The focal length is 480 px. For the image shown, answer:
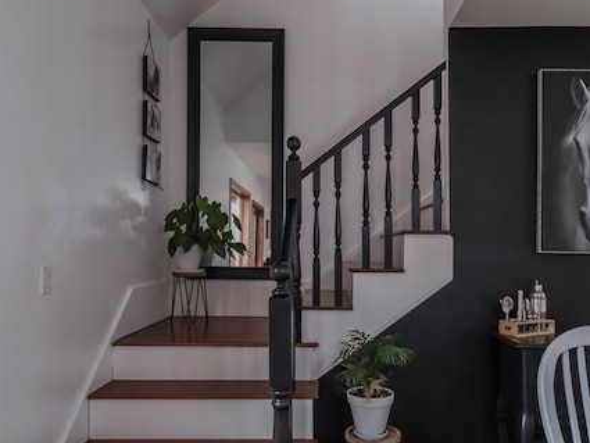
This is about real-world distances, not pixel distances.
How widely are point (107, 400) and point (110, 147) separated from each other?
1.27 metres

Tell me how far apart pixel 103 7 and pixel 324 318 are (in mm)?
1985

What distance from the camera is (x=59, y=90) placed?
208 centimetres

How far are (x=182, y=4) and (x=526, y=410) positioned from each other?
10.7ft

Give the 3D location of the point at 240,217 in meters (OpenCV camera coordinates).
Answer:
(-0.40, -0.03, 3.61)

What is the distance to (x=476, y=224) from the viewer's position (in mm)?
2906

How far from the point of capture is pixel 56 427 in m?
1.96

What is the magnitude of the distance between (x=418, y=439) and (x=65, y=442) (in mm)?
1891

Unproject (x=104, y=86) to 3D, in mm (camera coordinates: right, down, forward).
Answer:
(-971, -683, 2528)

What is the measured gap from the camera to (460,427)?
8.99 feet

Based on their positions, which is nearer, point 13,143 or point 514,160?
point 13,143

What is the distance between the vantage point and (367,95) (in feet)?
12.0

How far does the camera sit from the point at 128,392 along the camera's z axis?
88.9 inches

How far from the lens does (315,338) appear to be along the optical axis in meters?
2.63

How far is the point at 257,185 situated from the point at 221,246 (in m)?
0.75

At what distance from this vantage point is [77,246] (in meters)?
2.18

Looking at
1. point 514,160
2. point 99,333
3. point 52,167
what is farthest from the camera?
point 514,160

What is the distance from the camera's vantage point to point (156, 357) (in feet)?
8.18

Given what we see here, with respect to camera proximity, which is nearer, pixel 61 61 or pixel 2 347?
pixel 2 347

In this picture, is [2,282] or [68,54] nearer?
[2,282]

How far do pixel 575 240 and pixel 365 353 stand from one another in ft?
4.92

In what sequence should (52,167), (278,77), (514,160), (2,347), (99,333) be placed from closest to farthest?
(2,347) → (52,167) → (99,333) → (514,160) → (278,77)

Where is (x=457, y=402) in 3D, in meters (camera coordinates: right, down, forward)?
(0.96, 1.07, 2.75)
